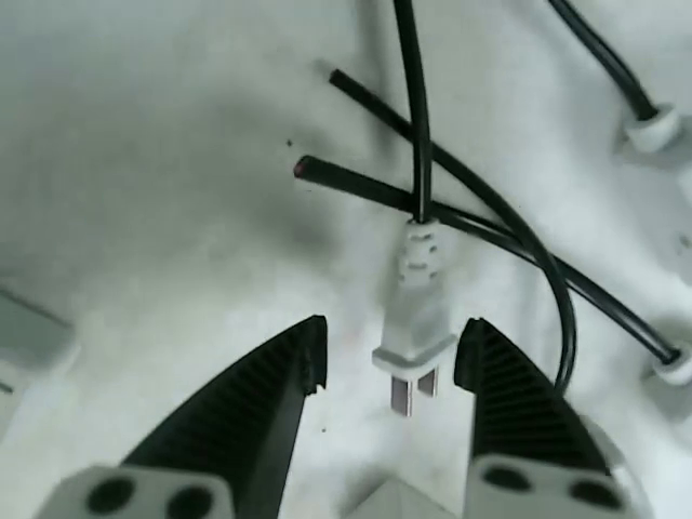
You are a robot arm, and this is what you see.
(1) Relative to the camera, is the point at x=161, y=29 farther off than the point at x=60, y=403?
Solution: no
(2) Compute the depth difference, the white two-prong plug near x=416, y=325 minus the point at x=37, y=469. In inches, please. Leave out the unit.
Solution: -1.0
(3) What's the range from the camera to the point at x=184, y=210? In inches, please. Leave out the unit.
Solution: 5.7
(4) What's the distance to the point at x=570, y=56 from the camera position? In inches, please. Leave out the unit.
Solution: 5.5
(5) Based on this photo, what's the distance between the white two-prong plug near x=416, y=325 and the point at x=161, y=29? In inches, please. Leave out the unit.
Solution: 4.2
